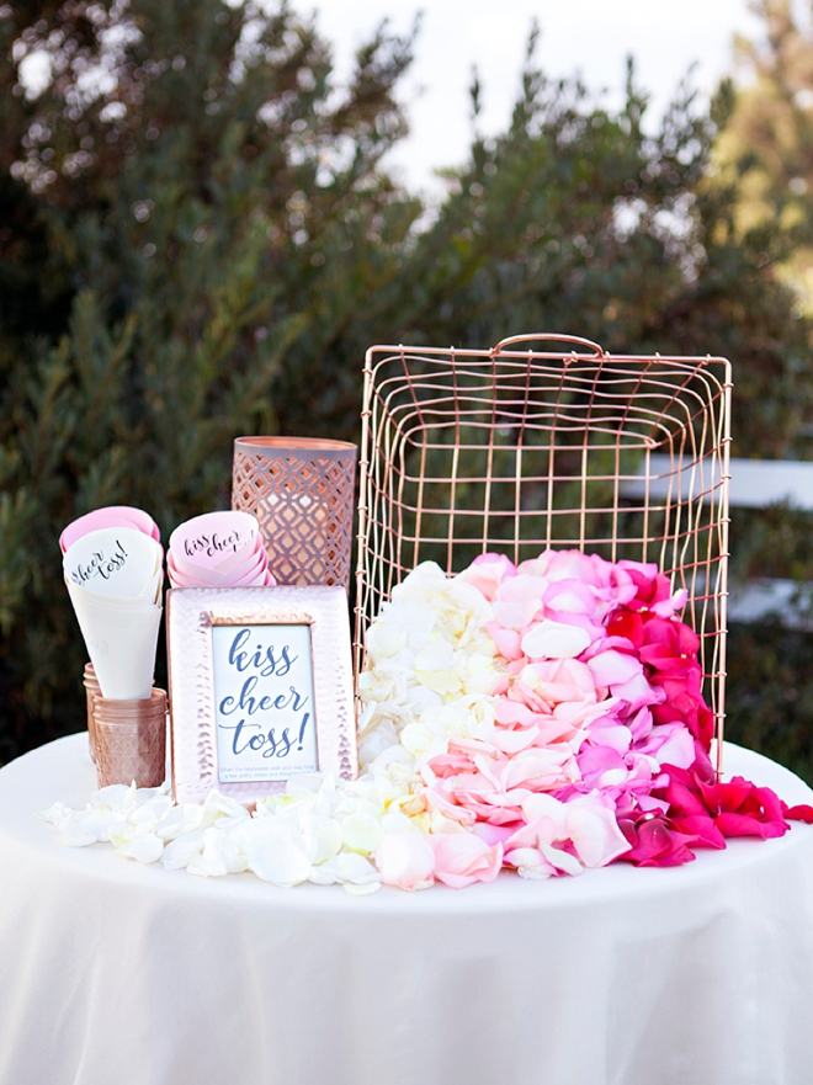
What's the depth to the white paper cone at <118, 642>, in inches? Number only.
59.5
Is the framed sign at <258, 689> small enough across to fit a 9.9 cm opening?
No.
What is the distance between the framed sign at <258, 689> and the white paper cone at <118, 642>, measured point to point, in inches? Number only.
5.6
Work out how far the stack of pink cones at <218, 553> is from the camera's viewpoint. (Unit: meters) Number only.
1.573
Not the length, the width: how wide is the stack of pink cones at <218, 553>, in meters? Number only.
0.101
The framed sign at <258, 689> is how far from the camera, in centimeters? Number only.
153.2
